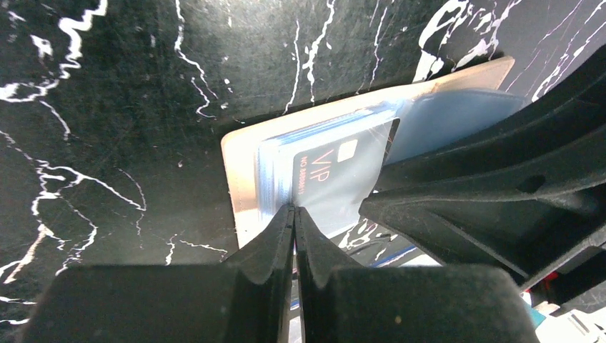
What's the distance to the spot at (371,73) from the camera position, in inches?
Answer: Approximately 4.9 in.
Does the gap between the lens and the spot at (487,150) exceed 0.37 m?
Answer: No
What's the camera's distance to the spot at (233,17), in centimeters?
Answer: Its depth is about 8.5 cm.
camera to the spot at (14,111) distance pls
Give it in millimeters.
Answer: It's roughly 77 mm from the lens.
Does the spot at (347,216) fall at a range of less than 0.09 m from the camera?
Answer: No
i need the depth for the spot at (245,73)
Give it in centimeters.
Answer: 9.9 cm, roughly.
